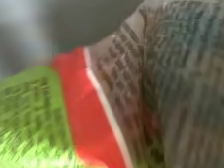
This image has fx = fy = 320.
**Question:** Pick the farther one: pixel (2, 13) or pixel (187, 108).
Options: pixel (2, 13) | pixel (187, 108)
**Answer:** pixel (2, 13)

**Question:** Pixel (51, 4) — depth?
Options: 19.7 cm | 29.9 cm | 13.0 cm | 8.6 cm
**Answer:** 13.0 cm

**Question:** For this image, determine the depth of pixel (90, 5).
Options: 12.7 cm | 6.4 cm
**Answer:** 12.7 cm

